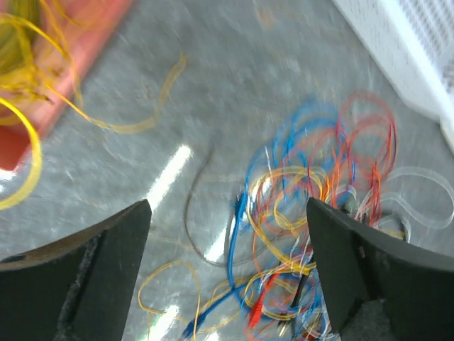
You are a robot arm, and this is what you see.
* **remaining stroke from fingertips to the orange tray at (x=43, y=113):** 4.1 in.
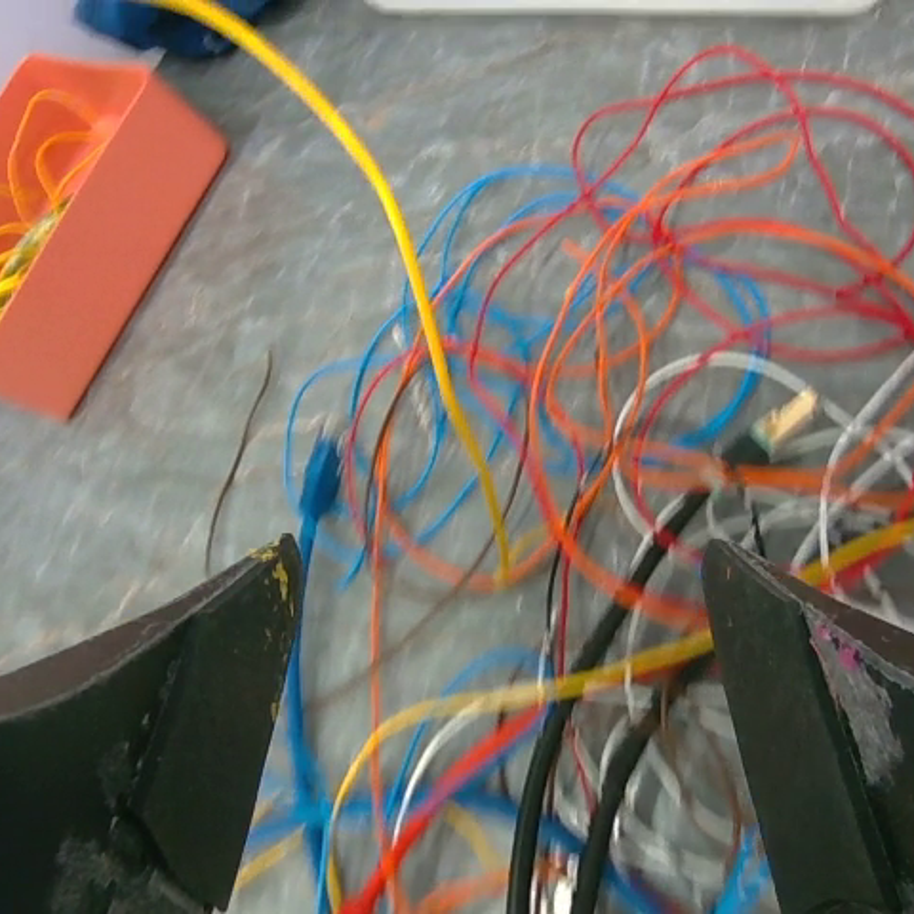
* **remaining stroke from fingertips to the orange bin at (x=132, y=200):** 11.6 in.
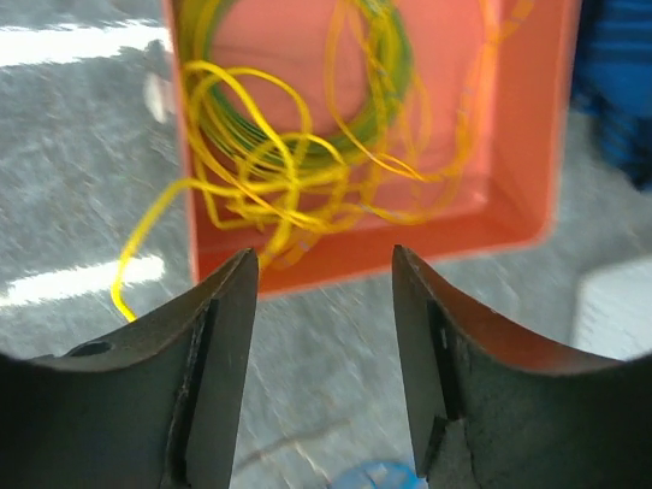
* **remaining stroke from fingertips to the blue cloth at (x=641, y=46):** 5.4 in.
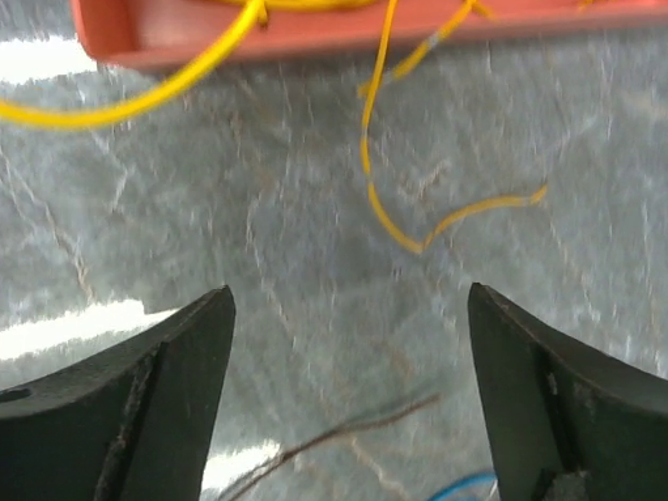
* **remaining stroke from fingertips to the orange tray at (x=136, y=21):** 2.5 in.
